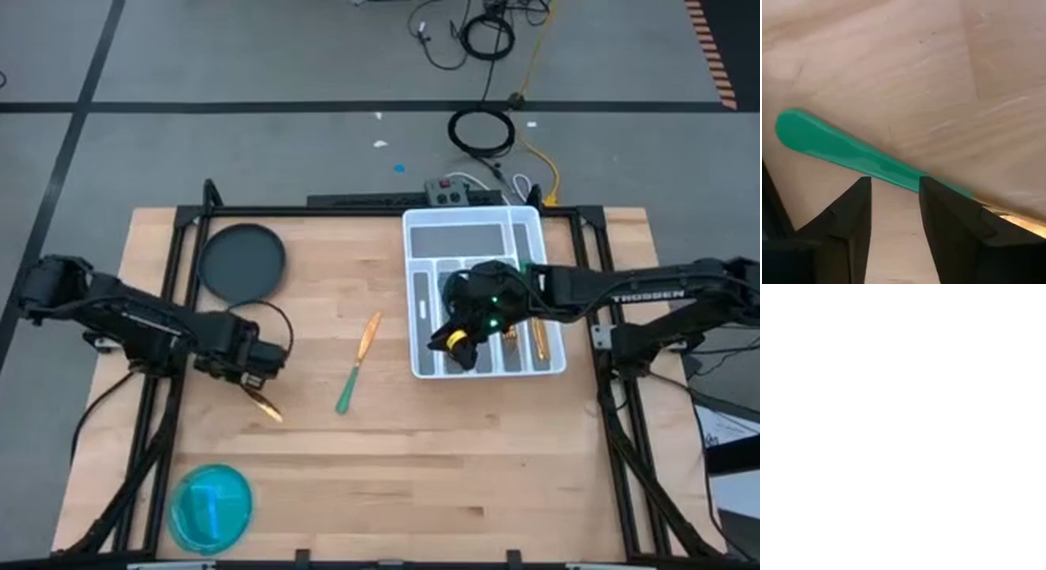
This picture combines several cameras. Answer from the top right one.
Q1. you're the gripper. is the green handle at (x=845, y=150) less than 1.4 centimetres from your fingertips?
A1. No

